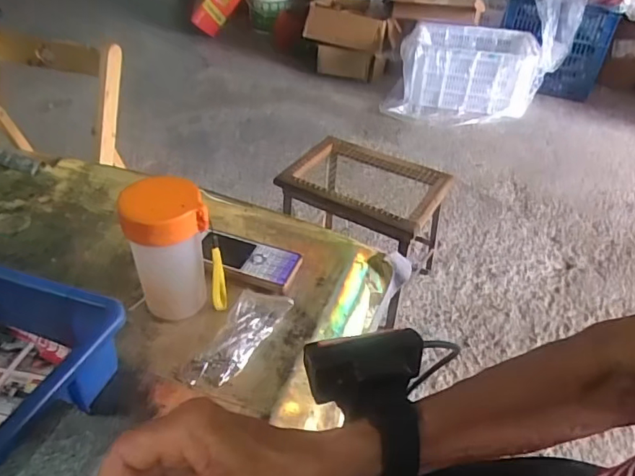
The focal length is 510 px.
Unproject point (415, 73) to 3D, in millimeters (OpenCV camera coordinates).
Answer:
(404, -675, 2074)

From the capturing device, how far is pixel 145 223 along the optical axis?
1.369ft

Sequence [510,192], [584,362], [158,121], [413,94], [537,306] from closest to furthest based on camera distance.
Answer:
[584,362]
[537,306]
[510,192]
[158,121]
[413,94]

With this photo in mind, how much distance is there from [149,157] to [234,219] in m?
1.223

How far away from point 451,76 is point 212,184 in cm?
108.1

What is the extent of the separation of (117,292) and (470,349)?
87.1 cm

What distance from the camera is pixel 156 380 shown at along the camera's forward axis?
45.2 cm

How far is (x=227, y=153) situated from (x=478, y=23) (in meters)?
1.260

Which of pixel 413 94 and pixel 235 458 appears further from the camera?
pixel 413 94

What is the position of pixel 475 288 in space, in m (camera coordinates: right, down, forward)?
(0.416, 0.134, 1.333)

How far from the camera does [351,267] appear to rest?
0.580 meters

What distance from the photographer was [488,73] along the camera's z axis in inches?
81.11

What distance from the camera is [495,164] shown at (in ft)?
5.880

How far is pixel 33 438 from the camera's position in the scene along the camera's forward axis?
346mm

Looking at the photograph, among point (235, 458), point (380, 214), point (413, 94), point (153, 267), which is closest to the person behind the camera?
point (235, 458)

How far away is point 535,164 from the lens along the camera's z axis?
1.798 metres

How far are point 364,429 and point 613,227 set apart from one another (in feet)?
5.155

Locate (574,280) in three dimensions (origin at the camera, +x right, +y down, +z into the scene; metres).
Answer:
(0.691, 0.116, 1.356)

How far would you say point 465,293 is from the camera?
4.326 ft

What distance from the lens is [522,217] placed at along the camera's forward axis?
1584 mm

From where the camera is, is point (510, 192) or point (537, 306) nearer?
point (537, 306)

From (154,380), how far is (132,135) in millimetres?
1535
